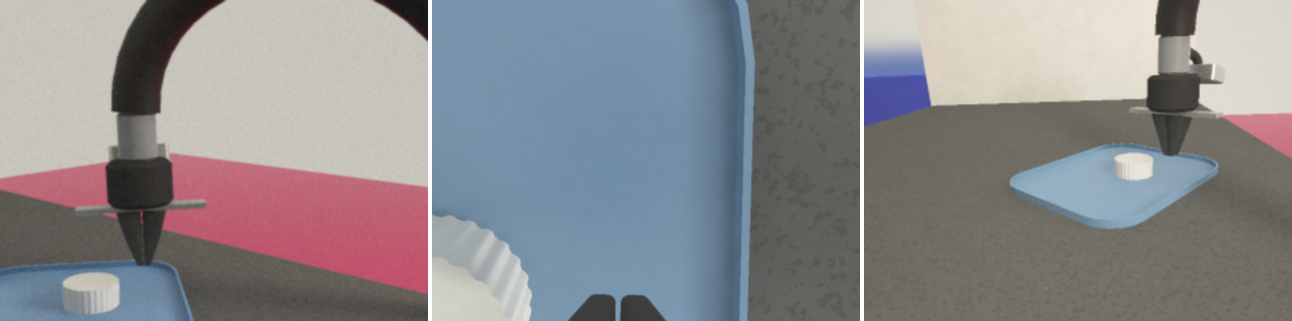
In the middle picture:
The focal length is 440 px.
Operator: Could you estimate how far the spot at pixel (x=790, y=318) is from the camera?
Robot: 15.3 cm.
Operator: Does the tray at (x=511, y=97) lie farther from the camera than the spot at pixel (x=850, y=202)?
Robot: No.
Operator: What's the camera depth reading for the spot at pixel (x=484, y=147)?
Robot: 12.7 cm.
